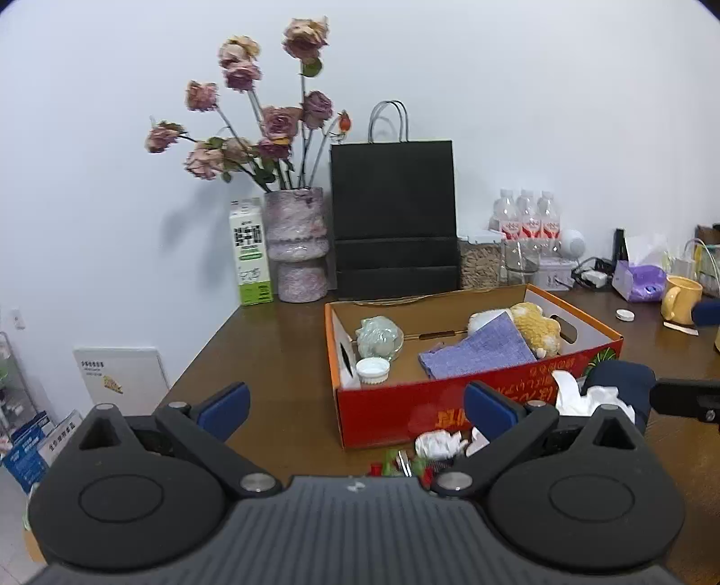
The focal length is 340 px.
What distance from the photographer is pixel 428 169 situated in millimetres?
638

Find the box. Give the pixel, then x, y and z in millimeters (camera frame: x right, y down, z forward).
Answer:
(454, 400), at (88, 89, 285)

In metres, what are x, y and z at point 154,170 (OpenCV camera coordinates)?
(-0.544, -0.352, 0.733)

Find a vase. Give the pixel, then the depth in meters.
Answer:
[297,243], 0.676 meters

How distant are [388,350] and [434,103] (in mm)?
609

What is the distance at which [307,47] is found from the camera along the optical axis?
40.8cm

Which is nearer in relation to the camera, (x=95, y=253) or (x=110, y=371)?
(x=95, y=253)

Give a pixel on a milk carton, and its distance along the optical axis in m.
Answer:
(249, 252), 0.706 m

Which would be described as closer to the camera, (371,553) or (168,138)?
(371,553)

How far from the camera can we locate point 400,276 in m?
0.703

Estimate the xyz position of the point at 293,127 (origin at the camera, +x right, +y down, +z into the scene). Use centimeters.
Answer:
(-11.5, -31.5, 54.2)

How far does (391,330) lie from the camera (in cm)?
44.1

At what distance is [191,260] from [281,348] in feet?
1.538

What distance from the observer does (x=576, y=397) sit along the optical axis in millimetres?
210

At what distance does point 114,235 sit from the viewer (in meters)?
0.784

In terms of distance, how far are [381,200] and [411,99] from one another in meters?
0.284

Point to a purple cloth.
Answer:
[477,353]

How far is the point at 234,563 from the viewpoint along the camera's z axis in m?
0.036

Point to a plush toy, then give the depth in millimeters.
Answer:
(537, 326), 406 millimeters

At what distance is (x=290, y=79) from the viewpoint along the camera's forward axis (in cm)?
67.0

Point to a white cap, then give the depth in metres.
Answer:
(373, 370), 0.407 metres

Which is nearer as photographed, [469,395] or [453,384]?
[469,395]

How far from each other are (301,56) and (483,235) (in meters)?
0.523
